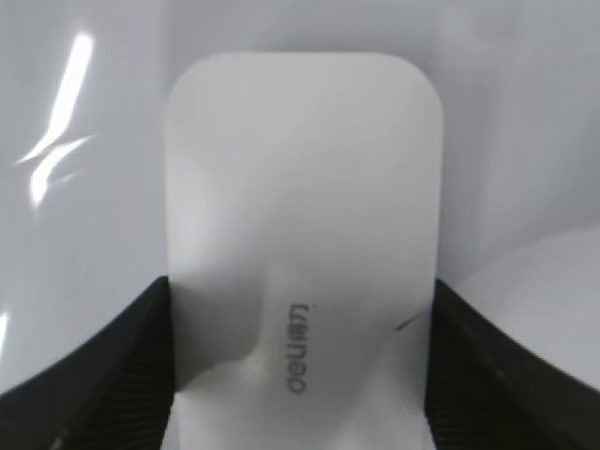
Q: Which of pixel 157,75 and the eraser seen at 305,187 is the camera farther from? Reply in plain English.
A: When pixel 157,75 and the eraser seen at 305,187 are compared by camera distance, the farther is pixel 157,75.
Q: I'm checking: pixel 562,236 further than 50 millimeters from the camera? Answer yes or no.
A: Yes
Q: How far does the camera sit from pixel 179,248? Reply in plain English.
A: Relative to the camera, pixel 179,248 sits at a depth of 103 millimeters.
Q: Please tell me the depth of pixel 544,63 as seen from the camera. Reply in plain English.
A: From the look of it, pixel 544,63 is 116 millimeters from the camera.
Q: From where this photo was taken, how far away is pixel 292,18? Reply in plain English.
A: From the lens, pixel 292,18 is about 117 millimeters away.
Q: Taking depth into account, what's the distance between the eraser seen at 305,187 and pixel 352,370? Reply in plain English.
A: The distance from the eraser seen at 305,187 to pixel 352,370 is 43 millimeters.
